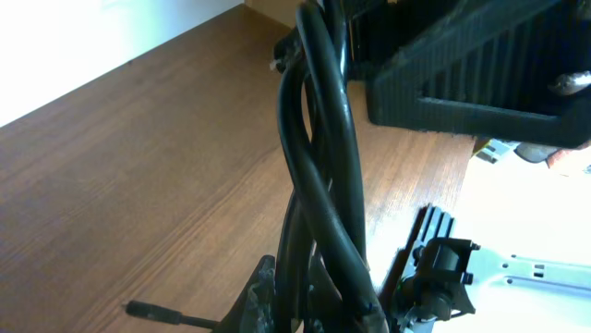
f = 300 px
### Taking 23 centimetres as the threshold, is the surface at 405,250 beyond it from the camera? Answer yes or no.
Yes

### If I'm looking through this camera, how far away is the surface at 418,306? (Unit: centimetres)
Around 43.0 centimetres

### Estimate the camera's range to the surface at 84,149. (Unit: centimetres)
Around 55.1 centimetres

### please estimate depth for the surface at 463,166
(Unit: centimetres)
Around 71.4 centimetres

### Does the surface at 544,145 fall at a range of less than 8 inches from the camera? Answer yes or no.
Yes

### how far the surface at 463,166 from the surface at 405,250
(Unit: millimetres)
Around 296 millimetres

